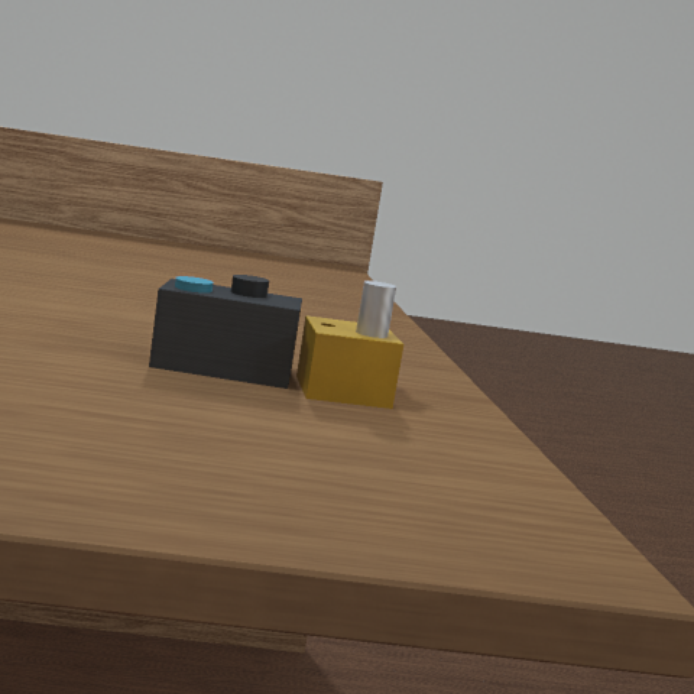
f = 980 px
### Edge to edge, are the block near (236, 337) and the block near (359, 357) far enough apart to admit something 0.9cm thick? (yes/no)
no

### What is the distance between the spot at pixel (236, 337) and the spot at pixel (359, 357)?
8.9cm

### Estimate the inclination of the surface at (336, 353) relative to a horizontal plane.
90°

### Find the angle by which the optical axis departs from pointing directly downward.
79°

